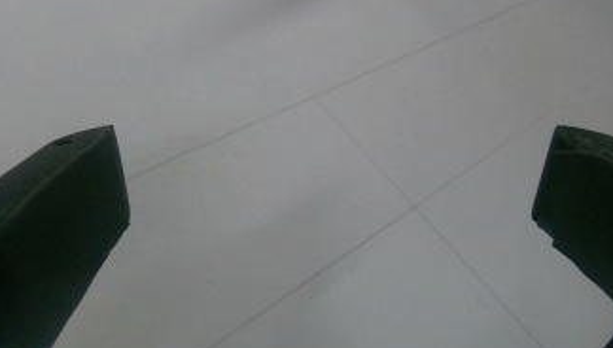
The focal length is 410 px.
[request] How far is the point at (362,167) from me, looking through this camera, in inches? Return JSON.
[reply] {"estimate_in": 9.2}
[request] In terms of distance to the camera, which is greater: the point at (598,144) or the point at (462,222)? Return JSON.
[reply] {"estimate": "point at (462,222)"}
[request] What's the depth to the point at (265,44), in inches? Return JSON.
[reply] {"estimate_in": 10.9}
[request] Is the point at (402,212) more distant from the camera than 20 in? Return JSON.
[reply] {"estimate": false}
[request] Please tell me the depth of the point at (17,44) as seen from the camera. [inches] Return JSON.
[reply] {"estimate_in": 9.5}
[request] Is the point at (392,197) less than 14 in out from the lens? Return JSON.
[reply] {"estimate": true}
